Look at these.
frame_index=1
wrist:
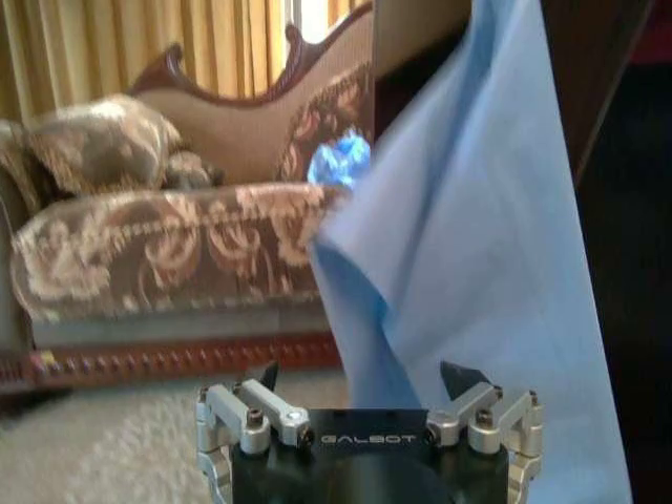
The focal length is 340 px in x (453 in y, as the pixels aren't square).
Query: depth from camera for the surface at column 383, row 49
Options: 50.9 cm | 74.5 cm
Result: 50.9 cm
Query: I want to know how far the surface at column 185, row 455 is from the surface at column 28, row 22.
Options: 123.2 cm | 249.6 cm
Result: 249.6 cm
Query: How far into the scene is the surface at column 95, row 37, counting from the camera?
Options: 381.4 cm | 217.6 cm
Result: 217.6 cm
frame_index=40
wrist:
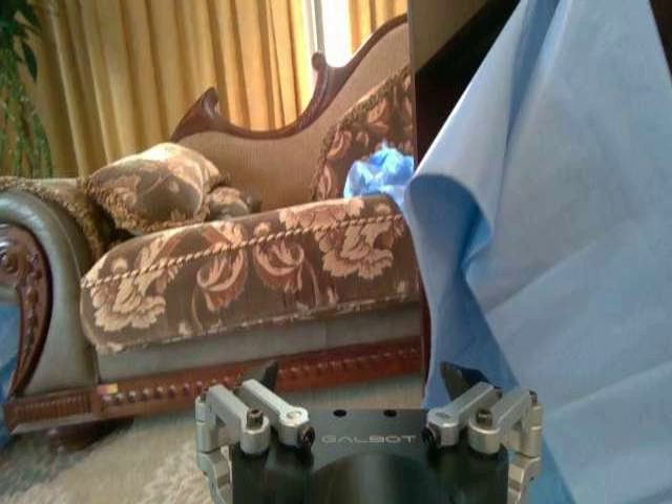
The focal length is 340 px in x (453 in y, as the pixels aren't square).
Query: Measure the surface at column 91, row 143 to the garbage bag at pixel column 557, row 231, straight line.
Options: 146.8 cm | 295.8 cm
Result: 295.8 cm
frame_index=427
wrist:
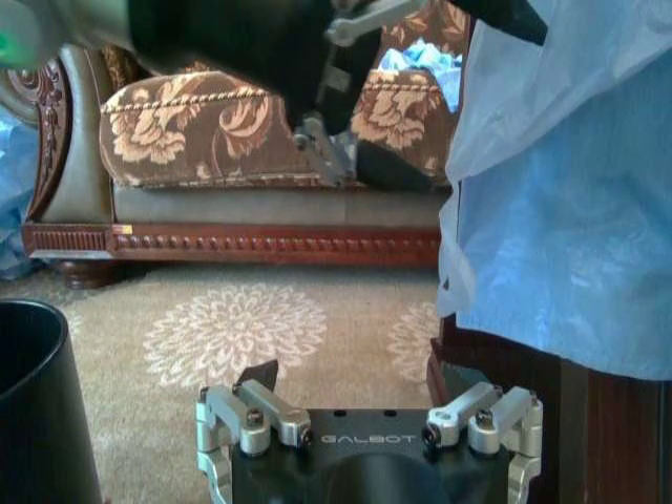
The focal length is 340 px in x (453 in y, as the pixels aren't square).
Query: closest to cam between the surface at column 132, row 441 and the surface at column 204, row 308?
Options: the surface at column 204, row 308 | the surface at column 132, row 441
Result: the surface at column 132, row 441
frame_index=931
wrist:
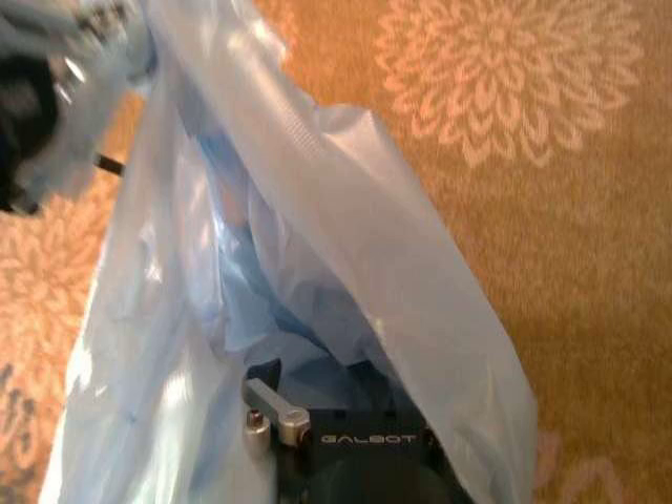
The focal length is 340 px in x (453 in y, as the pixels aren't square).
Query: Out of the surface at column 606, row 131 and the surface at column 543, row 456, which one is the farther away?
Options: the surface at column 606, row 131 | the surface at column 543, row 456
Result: the surface at column 606, row 131
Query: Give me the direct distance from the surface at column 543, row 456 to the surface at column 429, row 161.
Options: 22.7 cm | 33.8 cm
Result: 33.8 cm
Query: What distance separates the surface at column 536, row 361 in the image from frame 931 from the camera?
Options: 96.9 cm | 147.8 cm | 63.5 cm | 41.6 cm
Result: 41.6 cm
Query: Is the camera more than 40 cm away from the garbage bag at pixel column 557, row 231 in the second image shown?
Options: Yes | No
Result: No
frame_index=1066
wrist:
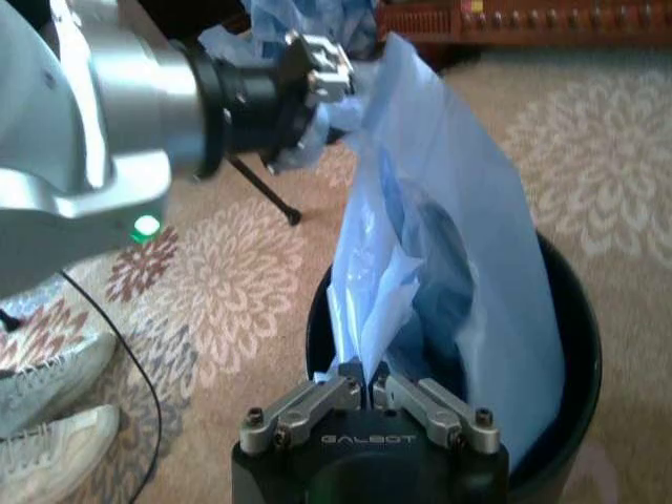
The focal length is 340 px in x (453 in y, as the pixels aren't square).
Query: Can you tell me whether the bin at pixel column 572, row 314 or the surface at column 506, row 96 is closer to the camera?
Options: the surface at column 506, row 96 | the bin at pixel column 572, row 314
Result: the bin at pixel column 572, row 314
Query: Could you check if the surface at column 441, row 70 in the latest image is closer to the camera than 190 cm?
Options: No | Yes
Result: Yes
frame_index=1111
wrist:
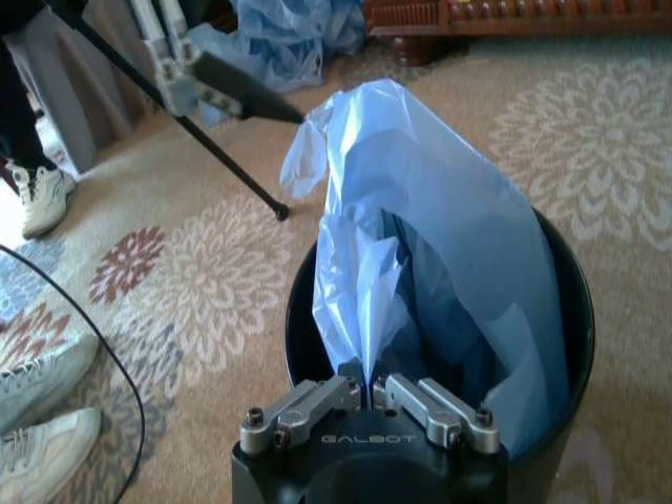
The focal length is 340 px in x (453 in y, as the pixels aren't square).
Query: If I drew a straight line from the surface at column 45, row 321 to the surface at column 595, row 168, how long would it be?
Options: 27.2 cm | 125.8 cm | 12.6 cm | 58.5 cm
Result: 125.8 cm
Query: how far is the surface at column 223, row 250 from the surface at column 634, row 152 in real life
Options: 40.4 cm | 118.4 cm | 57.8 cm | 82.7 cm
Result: 82.7 cm
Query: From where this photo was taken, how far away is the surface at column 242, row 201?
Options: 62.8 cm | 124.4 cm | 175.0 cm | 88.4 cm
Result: 88.4 cm
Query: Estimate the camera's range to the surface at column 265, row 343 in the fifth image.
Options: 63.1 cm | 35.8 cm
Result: 63.1 cm
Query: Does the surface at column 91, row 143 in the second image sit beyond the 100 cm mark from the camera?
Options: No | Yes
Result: Yes
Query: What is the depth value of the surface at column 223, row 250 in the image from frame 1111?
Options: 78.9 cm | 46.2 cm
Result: 78.9 cm
